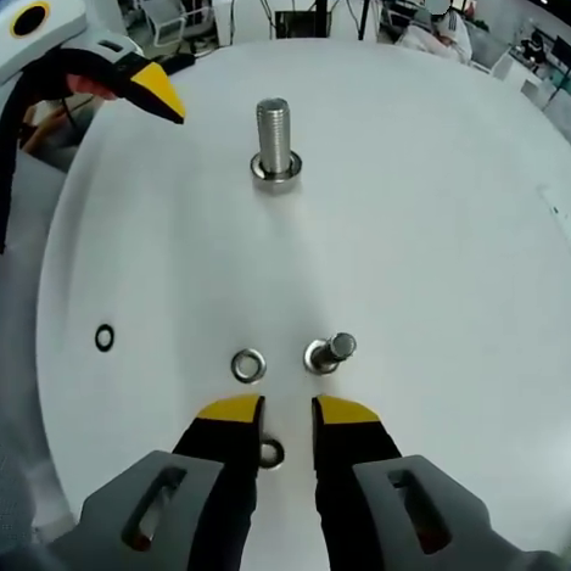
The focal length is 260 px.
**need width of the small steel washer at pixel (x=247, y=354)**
19 mm

